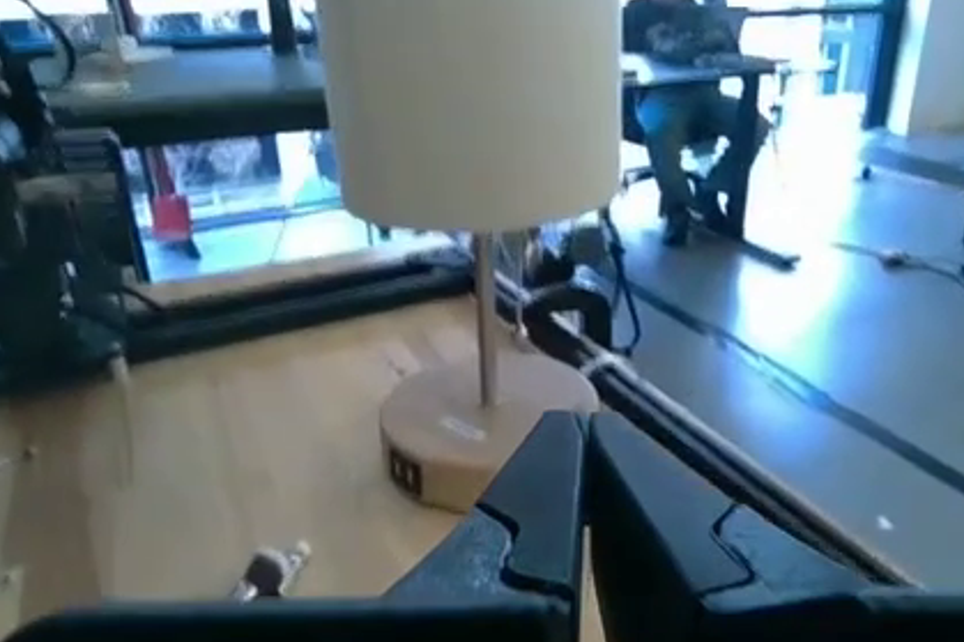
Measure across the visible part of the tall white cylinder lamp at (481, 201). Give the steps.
Real span ≈ 13.5 cm
Edge pixels: (346, 204), (610, 199)
Span in the image = √((610 - 346)² + (204 - 199)²) = 264 px
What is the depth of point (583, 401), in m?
0.48
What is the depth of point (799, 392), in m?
2.20
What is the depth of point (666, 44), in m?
3.02
